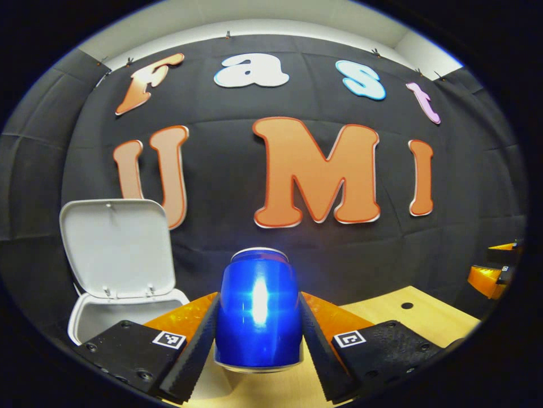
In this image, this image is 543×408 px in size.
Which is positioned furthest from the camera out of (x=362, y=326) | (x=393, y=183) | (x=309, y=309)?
(x=393, y=183)

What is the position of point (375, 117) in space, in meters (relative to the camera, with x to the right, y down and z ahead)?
(0.323, -0.295, 0.426)

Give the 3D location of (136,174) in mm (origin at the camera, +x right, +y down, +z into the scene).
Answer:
(-401, -103, 428)

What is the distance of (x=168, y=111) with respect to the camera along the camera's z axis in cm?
41.8

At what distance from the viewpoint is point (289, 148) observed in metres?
0.435

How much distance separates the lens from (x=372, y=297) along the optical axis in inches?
19.28

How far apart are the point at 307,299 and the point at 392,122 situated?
0.602 m

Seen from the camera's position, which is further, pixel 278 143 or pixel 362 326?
pixel 278 143

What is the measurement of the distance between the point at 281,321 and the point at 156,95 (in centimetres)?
73.6

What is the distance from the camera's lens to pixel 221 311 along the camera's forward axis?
0.318ft

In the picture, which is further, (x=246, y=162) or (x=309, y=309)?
(x=246, y=162)

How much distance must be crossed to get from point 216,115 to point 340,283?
655 millimetres

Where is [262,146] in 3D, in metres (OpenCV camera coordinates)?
(-0.020, -0.164, 0.434)

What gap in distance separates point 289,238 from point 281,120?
349 mm

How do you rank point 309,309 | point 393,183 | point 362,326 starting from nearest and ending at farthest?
point 362,326 → point 309,309 → point 393,183

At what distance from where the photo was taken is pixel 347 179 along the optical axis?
443mm

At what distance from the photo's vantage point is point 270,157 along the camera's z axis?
17.06 inches

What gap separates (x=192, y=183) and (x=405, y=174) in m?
0.597

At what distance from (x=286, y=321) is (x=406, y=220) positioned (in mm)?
530

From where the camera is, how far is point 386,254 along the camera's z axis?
1.550 ft

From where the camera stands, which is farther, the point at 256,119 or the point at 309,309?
the point at 256,119

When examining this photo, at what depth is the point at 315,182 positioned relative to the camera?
0.444m

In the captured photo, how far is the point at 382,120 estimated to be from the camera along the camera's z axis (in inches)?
16.74
